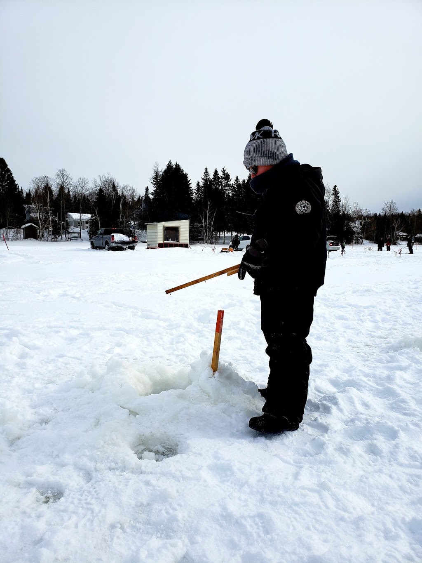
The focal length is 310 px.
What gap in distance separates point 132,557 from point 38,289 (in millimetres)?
7163

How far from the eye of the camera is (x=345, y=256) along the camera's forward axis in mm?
25469

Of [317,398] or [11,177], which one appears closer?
[317,398]

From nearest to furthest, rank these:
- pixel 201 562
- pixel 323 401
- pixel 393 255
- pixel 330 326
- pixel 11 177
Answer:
1. pixel 201 562
2. pixel 323 401
3. pixel 330 326
4. pixel 393 255
5. pixel 11 177

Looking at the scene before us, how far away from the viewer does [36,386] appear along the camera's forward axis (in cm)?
275

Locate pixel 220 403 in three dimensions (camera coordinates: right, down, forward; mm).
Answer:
(73, 917, 2363)

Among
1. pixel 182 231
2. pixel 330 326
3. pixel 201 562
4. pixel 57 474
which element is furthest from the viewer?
pixel 182 231

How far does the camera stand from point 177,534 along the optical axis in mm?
1353

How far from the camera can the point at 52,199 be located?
52.1 meters

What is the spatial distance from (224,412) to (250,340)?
6.58ft

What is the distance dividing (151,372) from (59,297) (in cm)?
456

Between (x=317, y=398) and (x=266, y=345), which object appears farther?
(x=266, y=345)

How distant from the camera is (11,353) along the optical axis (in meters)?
3.44

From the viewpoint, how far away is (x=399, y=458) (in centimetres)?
182

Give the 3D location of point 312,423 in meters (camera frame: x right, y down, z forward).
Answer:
(0.71, 1.00, 2.20)

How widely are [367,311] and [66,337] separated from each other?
4876mm

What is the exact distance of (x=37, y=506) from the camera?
1495 mm

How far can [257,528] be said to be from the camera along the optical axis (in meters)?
1.37

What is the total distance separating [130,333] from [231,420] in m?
2.51

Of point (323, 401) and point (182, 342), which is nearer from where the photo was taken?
point (323, 401)

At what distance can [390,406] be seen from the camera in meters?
2.44

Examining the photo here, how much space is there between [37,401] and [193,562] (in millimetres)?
1818

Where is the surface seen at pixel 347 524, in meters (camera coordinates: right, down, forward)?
(0.60, 1.07, 1.39)
